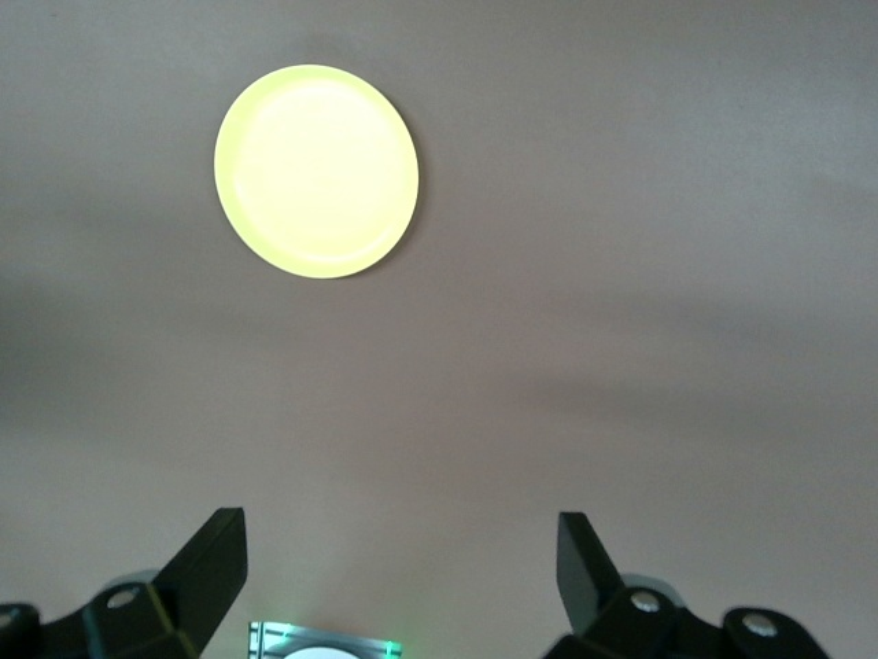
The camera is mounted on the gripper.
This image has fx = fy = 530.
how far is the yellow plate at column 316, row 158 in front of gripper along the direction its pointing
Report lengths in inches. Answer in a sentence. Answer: Ignoring sideways offset, the yellow plate at column 316, row 158 is ahead of the fingertips along the approach axis by 13.5 inches.
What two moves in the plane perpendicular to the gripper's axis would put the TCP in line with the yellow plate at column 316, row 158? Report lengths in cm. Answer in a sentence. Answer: To line the gripper up with the yellow plate at column 316, row 158 in its own frame, it should move 10.1 centimeters to the left and 17.9 centimeters up.
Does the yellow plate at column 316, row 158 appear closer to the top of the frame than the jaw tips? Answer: Yes.
